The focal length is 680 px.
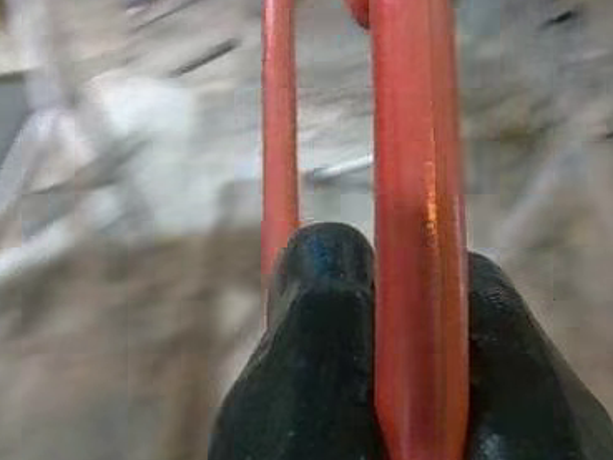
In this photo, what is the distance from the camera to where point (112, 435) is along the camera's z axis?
940mm

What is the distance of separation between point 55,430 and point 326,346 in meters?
1.00

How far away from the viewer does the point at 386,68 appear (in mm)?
65

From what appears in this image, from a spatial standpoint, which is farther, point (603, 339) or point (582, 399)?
point (603, 339)

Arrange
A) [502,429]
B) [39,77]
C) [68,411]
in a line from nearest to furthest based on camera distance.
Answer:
[502,429] → [39,77] → [68,411]

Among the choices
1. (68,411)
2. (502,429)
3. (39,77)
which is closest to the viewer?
(502,429)

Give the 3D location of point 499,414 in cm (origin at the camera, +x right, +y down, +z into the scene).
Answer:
(1.7, 1.7, 6.0)

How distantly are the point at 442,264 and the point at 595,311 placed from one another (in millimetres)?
1012

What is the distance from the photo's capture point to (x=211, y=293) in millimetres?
1107

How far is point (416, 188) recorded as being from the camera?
61 millimetres

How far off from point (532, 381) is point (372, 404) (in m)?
0.01

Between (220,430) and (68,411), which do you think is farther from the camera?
(68,411)

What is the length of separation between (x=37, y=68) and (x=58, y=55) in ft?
0.17

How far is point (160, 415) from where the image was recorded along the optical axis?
95.3 cm

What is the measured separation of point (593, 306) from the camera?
98.3 cm

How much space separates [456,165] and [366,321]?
1.9 centimetres

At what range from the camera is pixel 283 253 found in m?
0.10

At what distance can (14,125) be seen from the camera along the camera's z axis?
813mm

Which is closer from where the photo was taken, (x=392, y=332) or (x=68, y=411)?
(x=392, y=332)

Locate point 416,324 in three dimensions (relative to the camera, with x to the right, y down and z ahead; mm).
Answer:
(10, 8, 60)

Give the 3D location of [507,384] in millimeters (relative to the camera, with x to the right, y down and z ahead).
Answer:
(19, 14, 62)

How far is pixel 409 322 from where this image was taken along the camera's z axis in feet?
0.20
